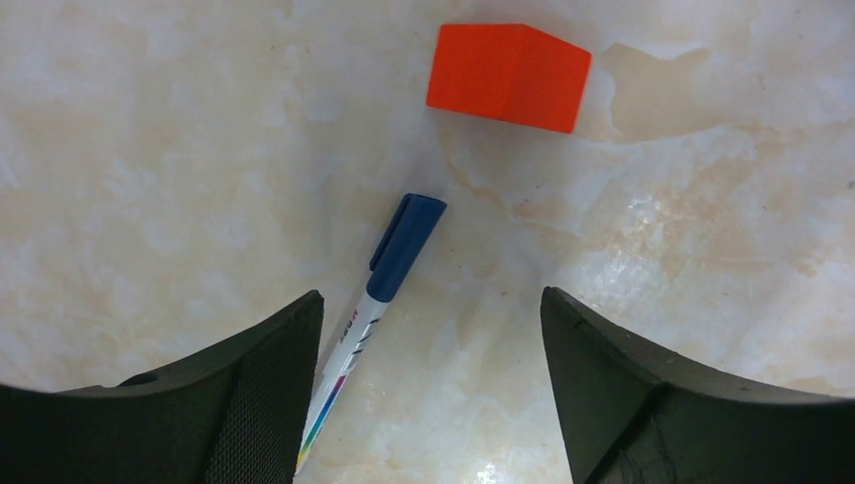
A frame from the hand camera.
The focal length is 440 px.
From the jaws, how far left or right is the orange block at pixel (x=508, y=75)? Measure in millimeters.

Right: 20 mm

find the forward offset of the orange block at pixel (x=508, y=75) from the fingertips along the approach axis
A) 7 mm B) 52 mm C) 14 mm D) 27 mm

D

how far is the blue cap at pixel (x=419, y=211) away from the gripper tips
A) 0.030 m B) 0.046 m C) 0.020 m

A

